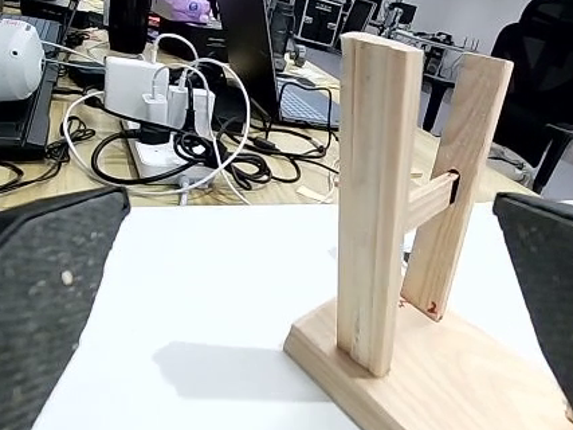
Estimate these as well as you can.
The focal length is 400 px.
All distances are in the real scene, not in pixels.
direct distance the spot at pixel 51,180–the spot at pixel 438,246	391 millimetres.
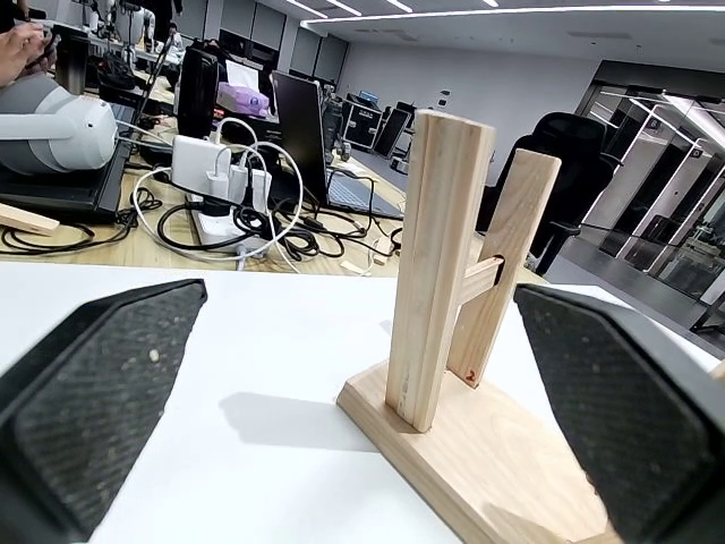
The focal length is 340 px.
direct distance the spot at pixel 451,468–the spot at pixel 505,206	191 millimetres.
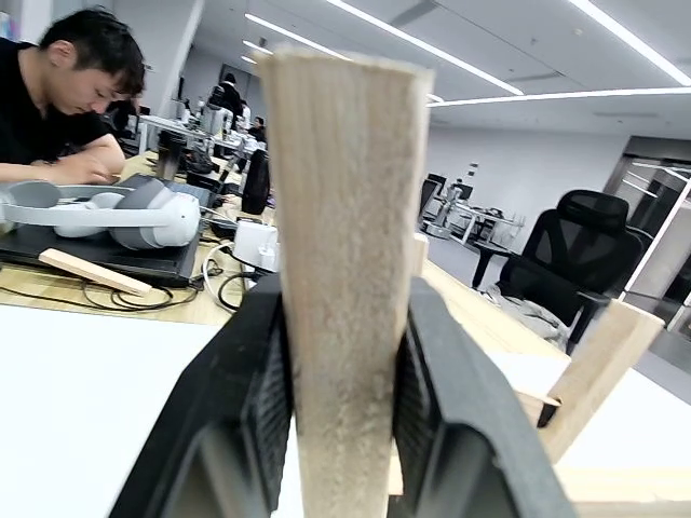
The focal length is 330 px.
direct distance the spot at pixel 533,338–the spot at pixel 465,350	928 millimetres.
